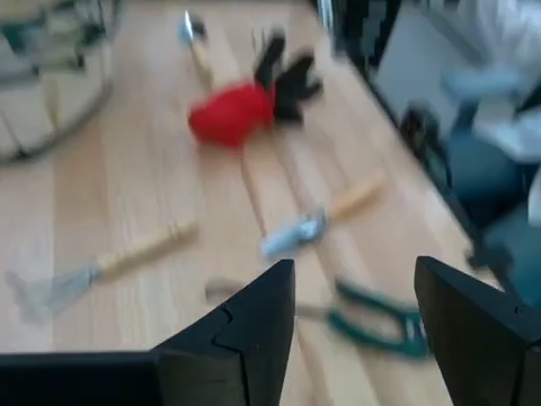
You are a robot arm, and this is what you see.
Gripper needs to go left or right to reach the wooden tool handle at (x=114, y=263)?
left

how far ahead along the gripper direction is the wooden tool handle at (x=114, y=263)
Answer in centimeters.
19.0

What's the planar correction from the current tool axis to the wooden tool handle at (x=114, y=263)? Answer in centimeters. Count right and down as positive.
(-19.3, 10.2)

